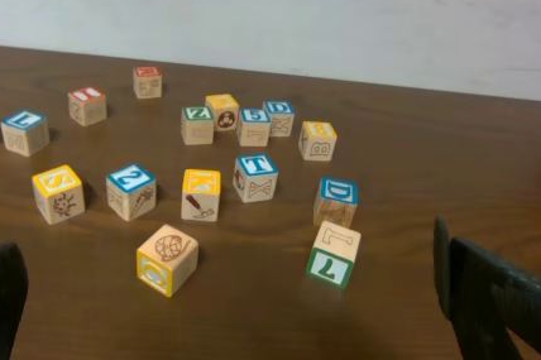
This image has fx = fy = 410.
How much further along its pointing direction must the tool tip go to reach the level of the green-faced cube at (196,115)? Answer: 32.2 centimeters in the pointing direction.
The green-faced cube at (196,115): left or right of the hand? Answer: Looks like left.
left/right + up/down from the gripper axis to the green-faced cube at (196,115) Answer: It's 3.4 centimeters left and 9.1 centimeters down.
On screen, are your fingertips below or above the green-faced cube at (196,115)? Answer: In the picture, the fingertips are below the green-faced cube at (196,115).
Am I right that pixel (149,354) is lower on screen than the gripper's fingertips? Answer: Yes.
